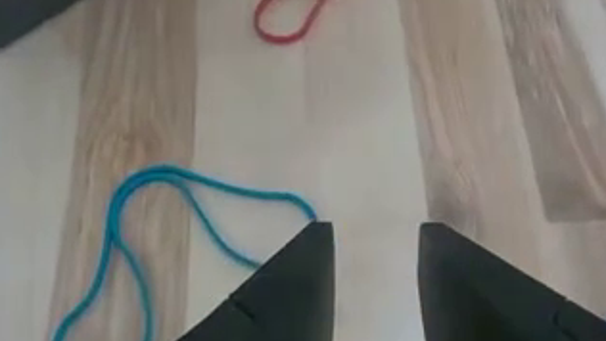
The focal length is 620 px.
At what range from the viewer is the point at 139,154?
0.242 meters

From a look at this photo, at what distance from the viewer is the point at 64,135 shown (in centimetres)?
24.6

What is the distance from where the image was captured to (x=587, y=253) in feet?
0.733

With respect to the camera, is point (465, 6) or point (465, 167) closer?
point (465, 167)

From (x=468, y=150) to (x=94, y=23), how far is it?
0.167 m

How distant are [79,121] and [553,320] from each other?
0.710 feet

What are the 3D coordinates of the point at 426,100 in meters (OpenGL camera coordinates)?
(0.051, 0.029, -0.251)

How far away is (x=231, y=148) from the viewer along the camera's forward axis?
243 millimetres

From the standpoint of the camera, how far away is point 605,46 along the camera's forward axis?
0.861 ft

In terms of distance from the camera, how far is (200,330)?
0.223 feet

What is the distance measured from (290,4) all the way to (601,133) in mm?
141

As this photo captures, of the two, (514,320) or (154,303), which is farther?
(154,303)

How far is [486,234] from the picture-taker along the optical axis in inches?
8.94

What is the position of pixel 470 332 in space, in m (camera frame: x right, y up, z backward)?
(0.022, -0.021, -0.080)

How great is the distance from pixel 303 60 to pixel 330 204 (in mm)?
66

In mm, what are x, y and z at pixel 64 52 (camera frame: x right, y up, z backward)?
(-101, 50, -262)

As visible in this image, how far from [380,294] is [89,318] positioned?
0.100m

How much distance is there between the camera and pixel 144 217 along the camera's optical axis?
0.231 metres

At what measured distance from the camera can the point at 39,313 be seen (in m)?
0.216

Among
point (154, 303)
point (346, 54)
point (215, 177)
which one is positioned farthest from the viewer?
point (346, 54)

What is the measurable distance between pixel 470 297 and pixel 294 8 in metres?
0.213

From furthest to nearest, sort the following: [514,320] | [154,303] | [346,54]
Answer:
[346,54]
[154,303]
[514,320]

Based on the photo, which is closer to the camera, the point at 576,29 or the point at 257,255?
the point at 257,255
